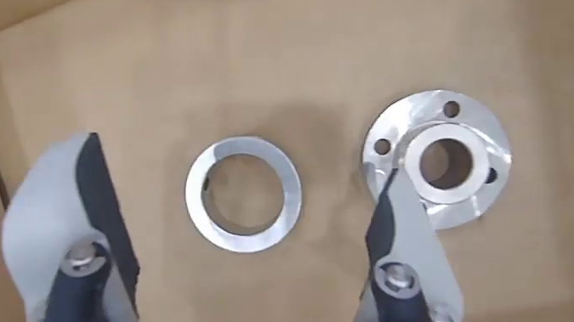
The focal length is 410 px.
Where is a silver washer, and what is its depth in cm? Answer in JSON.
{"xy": [226, 148], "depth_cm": 17.0}
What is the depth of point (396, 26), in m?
0.165
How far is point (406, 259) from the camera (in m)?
0.095
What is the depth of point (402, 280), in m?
0.087
